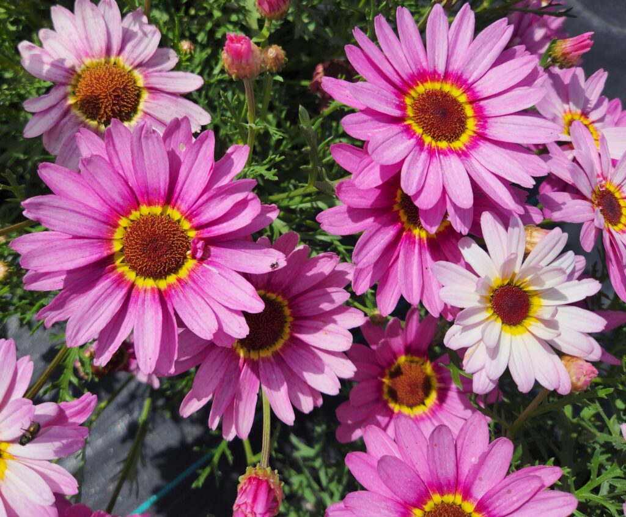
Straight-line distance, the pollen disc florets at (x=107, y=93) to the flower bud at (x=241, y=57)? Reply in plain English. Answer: Looks like 1.8 inches.
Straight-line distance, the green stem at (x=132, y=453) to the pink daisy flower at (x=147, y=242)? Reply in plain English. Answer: Looks like 3.2 inches.
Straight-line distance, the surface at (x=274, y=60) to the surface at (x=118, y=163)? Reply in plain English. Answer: Looks like 2.1 inches.
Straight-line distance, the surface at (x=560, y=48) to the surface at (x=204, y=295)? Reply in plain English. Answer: Looks like 5.6 inches.
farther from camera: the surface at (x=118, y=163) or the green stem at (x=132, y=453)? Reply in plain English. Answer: The green stem at (x=132, y=453) is the farther one.
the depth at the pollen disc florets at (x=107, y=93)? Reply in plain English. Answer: I'd say 8.3 inches.
